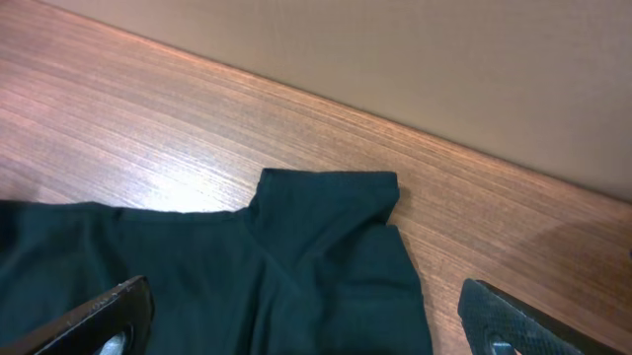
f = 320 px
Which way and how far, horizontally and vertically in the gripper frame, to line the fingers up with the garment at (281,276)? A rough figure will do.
left by 3 cm; down by 14 cm

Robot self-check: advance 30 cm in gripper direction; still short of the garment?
no

